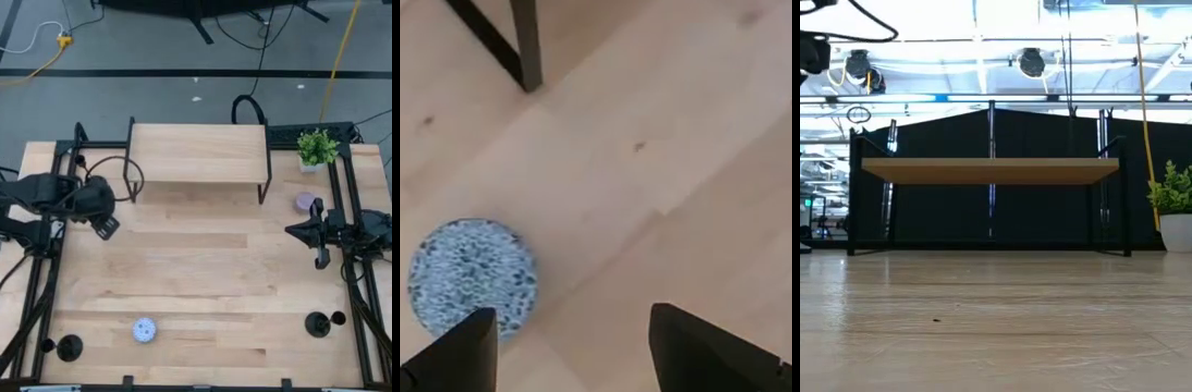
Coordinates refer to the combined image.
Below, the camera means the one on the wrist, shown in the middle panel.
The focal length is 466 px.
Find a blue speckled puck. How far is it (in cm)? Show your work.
Location: (471, 276)
Opposite edges: (409, 274), (537, 282)
Size in pixels = √((537 − 409)² + (282 − 274)²) = 128 px
Actual size ≈ 6.3 cm
Depth = focal length × actual size / size in pixels = 466 × 6.3 / 128 = 22.9 cm
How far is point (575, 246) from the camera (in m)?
0.26
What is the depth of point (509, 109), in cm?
26.0
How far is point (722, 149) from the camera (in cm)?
24.9
